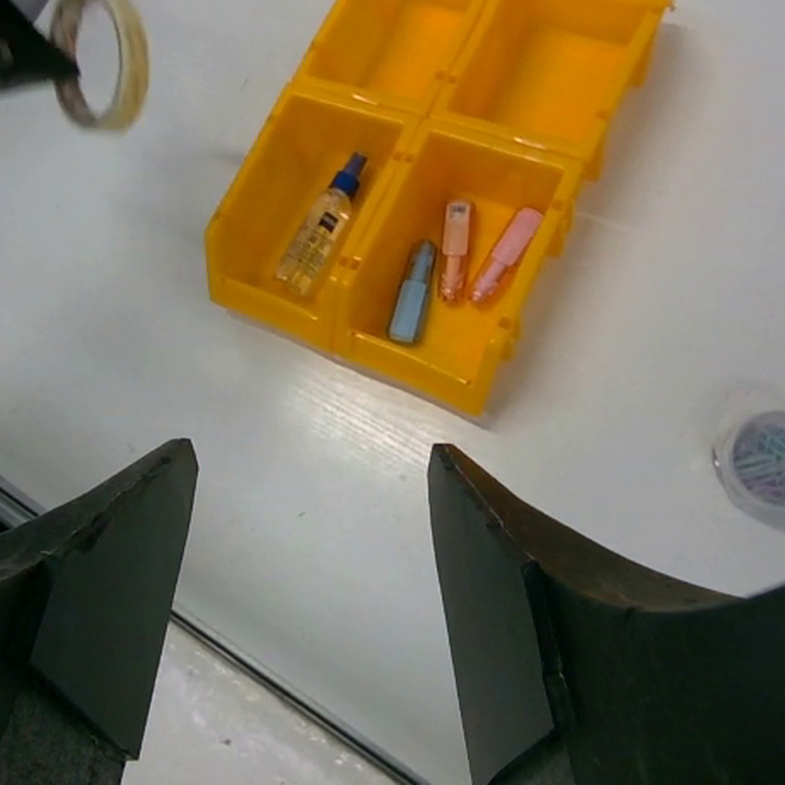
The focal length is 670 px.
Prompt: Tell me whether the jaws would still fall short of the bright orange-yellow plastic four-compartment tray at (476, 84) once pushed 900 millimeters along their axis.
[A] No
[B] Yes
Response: [A] No

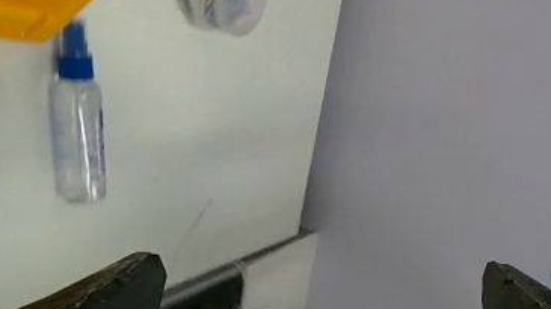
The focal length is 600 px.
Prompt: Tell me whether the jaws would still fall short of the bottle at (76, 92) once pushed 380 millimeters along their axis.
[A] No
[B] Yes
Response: [A] No

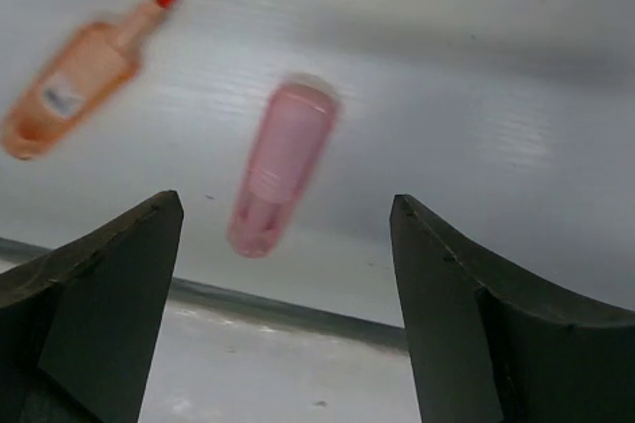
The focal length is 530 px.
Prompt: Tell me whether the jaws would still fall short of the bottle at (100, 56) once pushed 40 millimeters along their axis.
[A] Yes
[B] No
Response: [A] Yes

